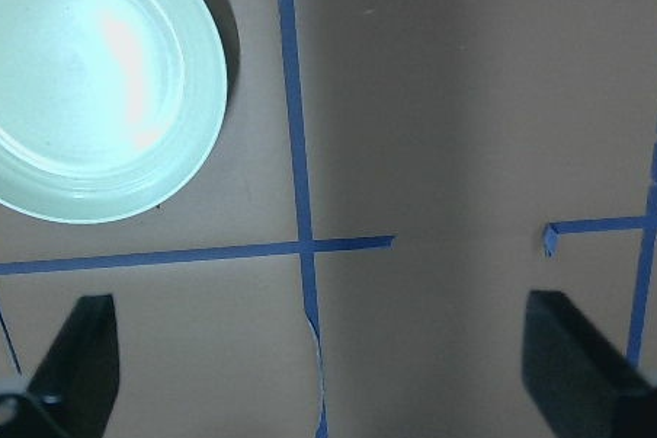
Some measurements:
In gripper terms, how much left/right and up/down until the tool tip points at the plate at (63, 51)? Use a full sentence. Centering the claw on the plate at (63, 51) means moving it 14.6cm left and 4.0cm up.
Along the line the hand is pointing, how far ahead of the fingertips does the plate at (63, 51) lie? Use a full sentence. The approach-axis offset between the TCP and the plate at (63, 51) is 27.4cm.
